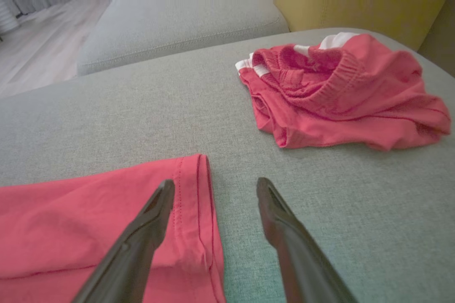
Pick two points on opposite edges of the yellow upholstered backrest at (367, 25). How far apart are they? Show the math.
Actual size: about 31.8 cm
Edges: (288, 25), (431, 25)
Apparent size = 431 - 288 = 143 px
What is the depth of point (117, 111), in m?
0.25
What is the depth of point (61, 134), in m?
0.24
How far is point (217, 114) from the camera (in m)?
0.22
